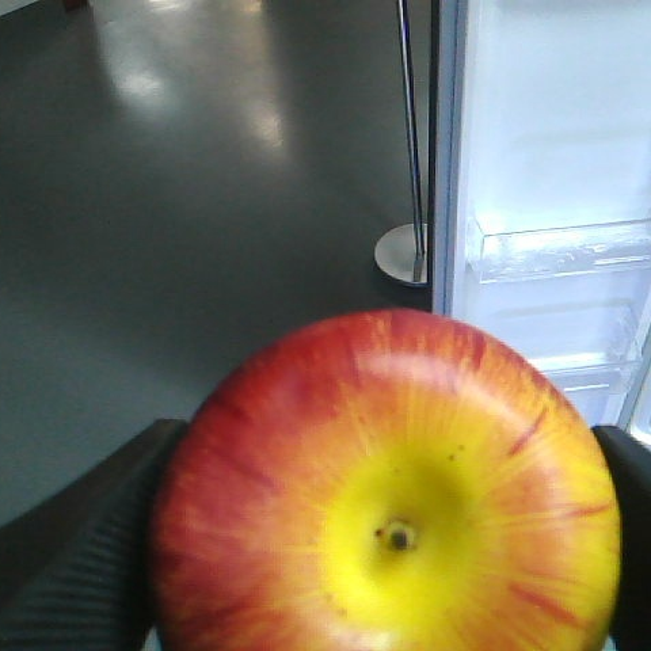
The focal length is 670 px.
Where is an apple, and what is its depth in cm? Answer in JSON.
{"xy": [384, 487], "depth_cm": 9.4}
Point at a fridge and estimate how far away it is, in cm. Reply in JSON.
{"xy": [628, 163], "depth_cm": 85.4}
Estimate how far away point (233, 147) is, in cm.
247.2
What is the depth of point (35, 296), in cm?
192.0
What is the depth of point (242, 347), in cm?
172.8
